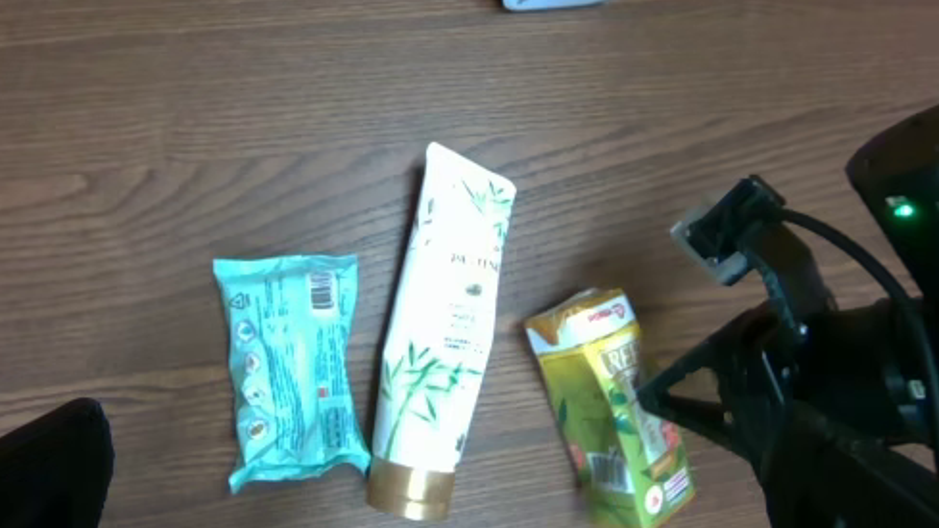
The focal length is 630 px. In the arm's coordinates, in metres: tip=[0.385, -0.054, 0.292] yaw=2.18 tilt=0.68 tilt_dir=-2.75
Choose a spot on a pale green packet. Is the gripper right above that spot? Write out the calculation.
Pale green packet: pixel (290, 292)
Spot straight below the gripper: (338, 369)
Offset right in the image: about -0.028 m
Offset up in the image: about 0.043 m
Image right, in the arm's axes = (cos(yaw), sin(yaw)) = (cos(2.18), sin(2.18)) = (-0.572, 0.820)
Image up, in the arm's axes = (-sin(yaw), cos(yaw)) = (-0.820, -0.572)
Move = offset right * image right + offset up * image up = -0.028 * (-0.572, 0.820) + 0.043 * (-0.820, -0.572) = (-0.019, -0.048) m
Goal = tip + move = (0.385, -0.054) + (-0.019, -0.048) = (0.366, -0.102) m
Length of the move = sqrt((-0.019)^2 + (-0.048)^2) = 0.052 m
Lined up (within 0.02 m)? 0.052 >= 0.02, so no
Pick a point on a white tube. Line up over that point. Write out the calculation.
White tube: pixel (438, 335)
Spot straight below the gripper: (338, 369)
Offset right in the image: about 0.057 m
Offset up in the image: about 0.020 m
Image right, in the arm's axes = (cos(yaw), sin(yaw)) = (cos(2.18), sin(2.18)) = (-0.572, 0.820)
Image up, in the arm's axes = (-sin(yaw), cos(yaw)) = (-0.820, -0.572)
Move = offset right * image right + offset up * image up = 0.057 * (-0.572, 0.820) + 0.020 * (-0.820, -0.572) = (-0.049, 0.035) m
Goal = tip + move = (0.385, -0.054) + (-0.049, 0.035) = (0.336, -0.019) m
Length of the move = sqrt((-0.049)^2 + 0.035^2) = 0.060 m
Lined up to begin with (within 0.02 m)? 0.060 >= 0.02, so no
